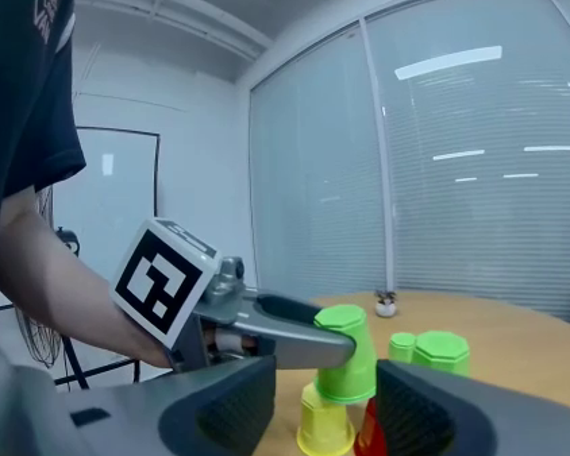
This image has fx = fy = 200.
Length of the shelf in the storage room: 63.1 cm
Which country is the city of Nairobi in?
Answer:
Nairobi is in Kenya.
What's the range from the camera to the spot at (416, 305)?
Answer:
about 58.0 cm
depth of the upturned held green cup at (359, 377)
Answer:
about 14.0 cm
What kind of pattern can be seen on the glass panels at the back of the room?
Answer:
They show fine horizontal lines, like those of closed blinds.
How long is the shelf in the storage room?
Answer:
The shelf in the storage room is 63.1 cm long.
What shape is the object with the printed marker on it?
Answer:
It is shaped like a cube.
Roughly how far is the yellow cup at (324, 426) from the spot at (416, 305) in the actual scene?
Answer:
about 60.4 cm
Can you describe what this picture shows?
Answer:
A gripper is seen close up by a round wooden table with colourful cups and a small potted plant on it, while a person's arm reaches in from the left of a bright room.
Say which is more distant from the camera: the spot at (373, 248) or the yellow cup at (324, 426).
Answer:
the spot at (373, 248)
